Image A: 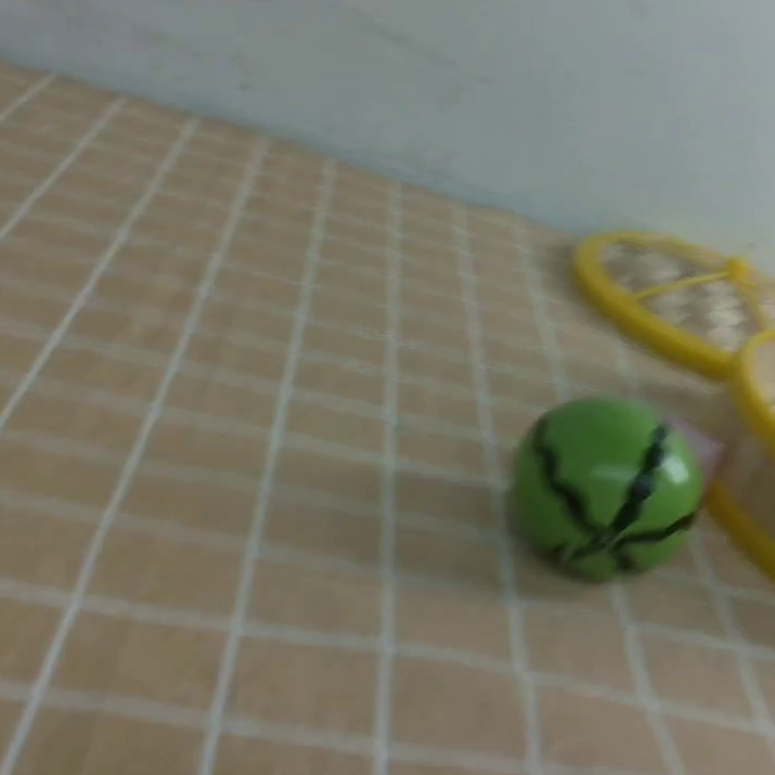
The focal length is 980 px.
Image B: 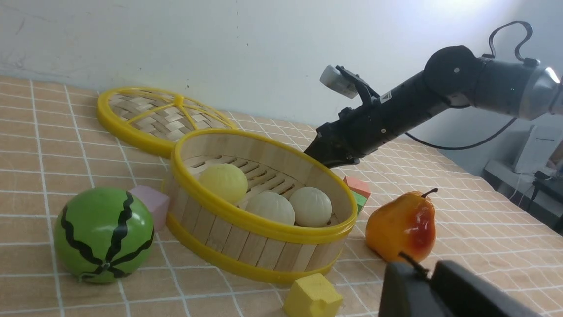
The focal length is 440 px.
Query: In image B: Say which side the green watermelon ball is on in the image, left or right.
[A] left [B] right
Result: [A]
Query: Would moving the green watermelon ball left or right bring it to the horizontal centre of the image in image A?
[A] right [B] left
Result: [B]
